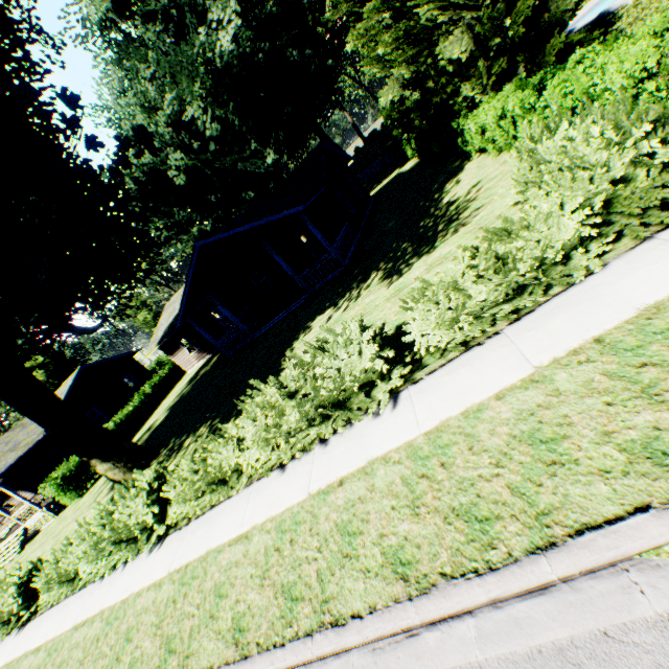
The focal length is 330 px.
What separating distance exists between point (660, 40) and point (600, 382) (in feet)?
19.9

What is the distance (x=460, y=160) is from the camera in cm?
1677

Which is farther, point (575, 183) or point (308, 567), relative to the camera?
point (575, 183)

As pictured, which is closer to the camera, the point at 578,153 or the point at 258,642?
the point at 258,642

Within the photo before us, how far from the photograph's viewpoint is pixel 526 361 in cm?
450

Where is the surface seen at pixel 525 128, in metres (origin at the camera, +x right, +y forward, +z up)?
(4.19, 7.36, 4.54)

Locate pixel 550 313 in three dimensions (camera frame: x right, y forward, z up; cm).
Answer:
(312, 483, 31)

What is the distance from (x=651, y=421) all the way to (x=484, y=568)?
79.0 inches

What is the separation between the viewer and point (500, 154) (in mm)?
12758

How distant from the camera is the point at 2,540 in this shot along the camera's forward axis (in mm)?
26250

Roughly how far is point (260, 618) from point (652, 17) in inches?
445

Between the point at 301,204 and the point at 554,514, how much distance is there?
14640 mm

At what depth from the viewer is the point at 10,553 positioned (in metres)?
22.6

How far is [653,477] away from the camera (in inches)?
107

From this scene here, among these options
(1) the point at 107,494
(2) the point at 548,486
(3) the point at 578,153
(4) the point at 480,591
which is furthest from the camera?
(1) the point at 107,494

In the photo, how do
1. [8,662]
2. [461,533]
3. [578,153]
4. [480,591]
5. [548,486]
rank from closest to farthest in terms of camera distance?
[480,591] < [548,486] < [461,533] < [578,153] < [8,662]

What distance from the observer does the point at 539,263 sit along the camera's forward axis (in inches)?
205

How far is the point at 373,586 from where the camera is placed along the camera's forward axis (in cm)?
367

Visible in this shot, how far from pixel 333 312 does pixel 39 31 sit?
1277 cm

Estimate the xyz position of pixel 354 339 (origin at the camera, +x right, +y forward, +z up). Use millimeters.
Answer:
(373, 6117, -86)

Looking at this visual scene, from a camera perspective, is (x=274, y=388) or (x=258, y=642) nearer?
(x=258, y=642)

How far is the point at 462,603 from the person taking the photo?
302 cm

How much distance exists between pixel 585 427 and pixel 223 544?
6275mm
